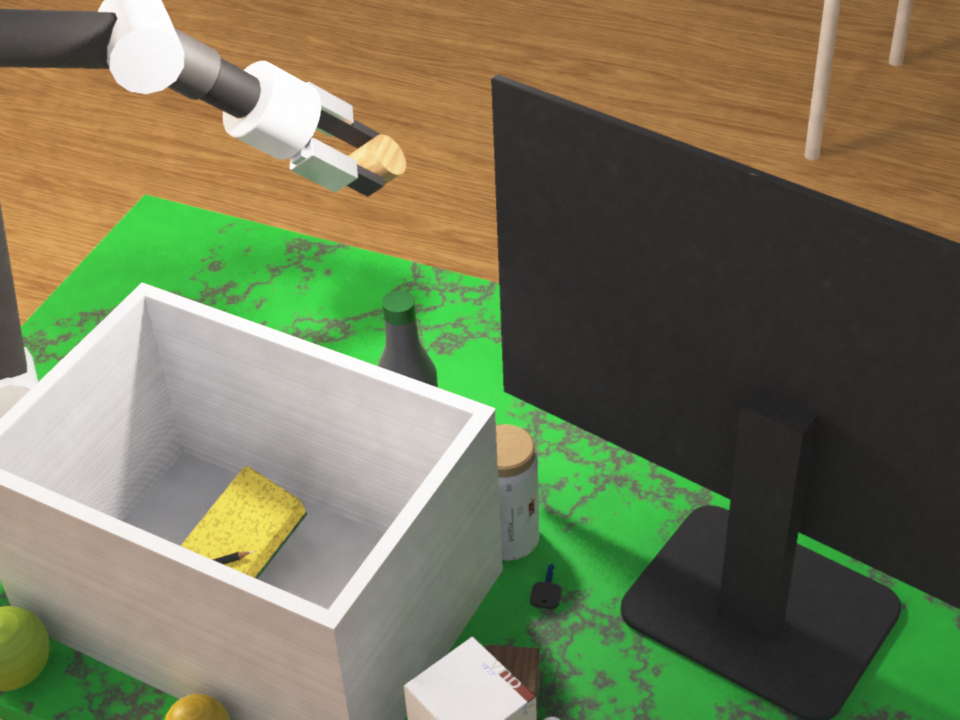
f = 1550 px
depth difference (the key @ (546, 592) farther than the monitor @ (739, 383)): 0.19m
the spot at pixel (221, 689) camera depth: 1.33m
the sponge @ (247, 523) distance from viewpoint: 1.44m
